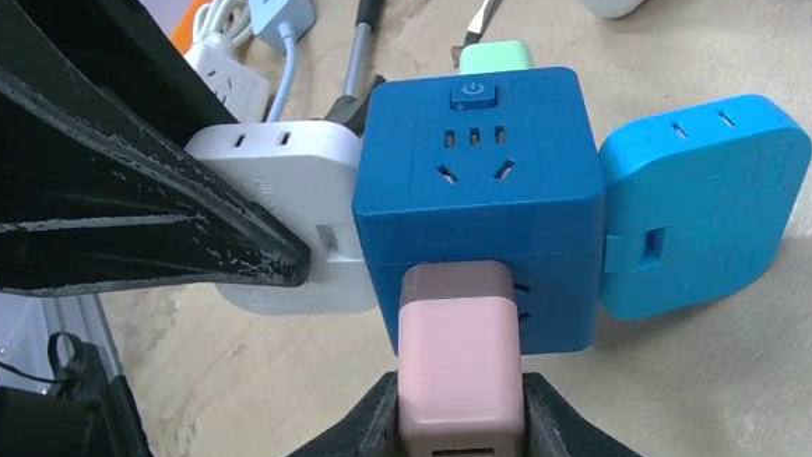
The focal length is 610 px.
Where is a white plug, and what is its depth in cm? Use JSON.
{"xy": [285, 161], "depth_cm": 15.7}
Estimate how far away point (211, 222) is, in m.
0.161
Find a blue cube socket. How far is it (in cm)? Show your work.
Location: (480, 189)
Edges: (354, 211), (603, 211)
Span in pixels = 603 - 354 = 249 px
True span ≈ 5.6 cm
Distance = focal length * true span / span in pixels = 610 * 5.6 / 249 = 13.7 cm
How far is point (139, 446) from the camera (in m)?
0.390
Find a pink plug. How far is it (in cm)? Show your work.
Location: (463, 425)
Edges: (398, 386), (520, 381)
Span in pixels = sqrt((520 - 398)^2 + (386 - 381)^2) = 122 px
True span ≈ 2.4 cm
Distance = focal length * true span / span in pixels = 610 * 2.4 / 122 = 12.0 cm
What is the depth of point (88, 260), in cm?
16.6
